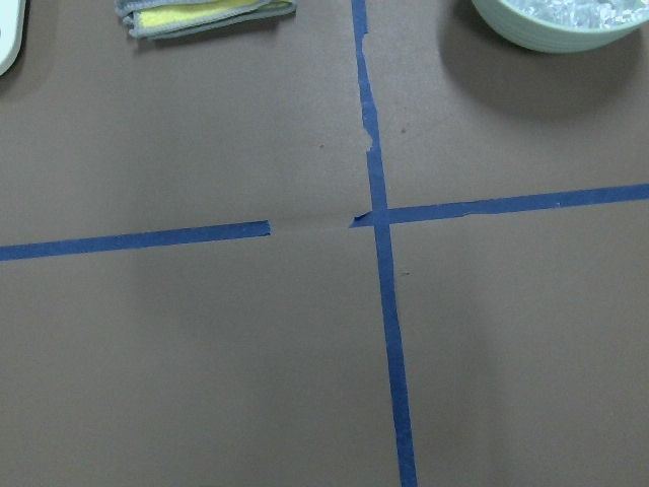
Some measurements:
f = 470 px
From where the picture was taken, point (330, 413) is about 281 mm away.
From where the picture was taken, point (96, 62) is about 333 mm away.
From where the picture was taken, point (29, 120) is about 326 mm away.
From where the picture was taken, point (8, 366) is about 295 mm away.
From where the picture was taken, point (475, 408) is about 277 mm away.
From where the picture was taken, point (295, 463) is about 277 mm away.
